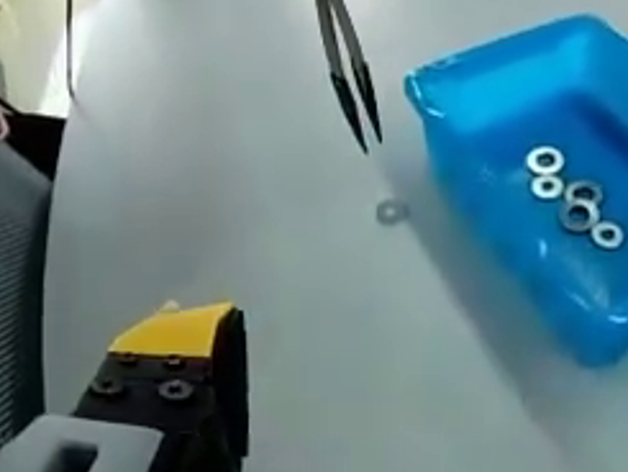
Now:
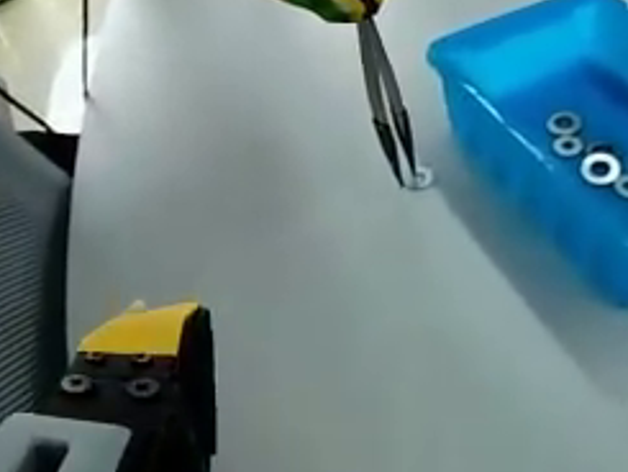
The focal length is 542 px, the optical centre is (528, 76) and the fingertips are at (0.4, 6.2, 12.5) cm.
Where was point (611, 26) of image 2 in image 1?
[603, 59]
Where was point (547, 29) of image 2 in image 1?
[535, 59]
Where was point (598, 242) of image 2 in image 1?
[568, 305]
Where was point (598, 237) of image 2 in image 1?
[568, 300]
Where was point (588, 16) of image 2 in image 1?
[579, 47]
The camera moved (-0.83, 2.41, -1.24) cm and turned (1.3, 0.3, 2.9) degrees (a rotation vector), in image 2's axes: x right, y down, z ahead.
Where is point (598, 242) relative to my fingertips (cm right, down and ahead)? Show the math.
Same point in image 1: (568, 305)
Lens distortion: too large to triangulate
Depth by eye: about 19.7 cm
Right of the camera: about 2.6 cm
Down from the camera: about 6.3 cm
From the fingertips = (right, down, depth) - fingertips = (2.6, 6.3, 19.7) - (0.4, 6.2, 12.5) = (2.2, 0.1, 7.2) cm
Would closing now pinch that exact spot? no
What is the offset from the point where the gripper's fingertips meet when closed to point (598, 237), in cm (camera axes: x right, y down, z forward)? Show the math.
Same point in image 1: (568, 300)
Lens distortion: too large to triangulate
Depth by eye: about 19.5 cm
Right of the camera: about 2.6 cm
Down from the camera: about 6.0 cm
From the fingertips = (right, down, depth) - fingertips = (2.6, 6.0, 19.5) - (0.4, 6.2, 12.5) = (2.2, -0.2, 7.0) cm
Would closing now pinch that exact spot? no
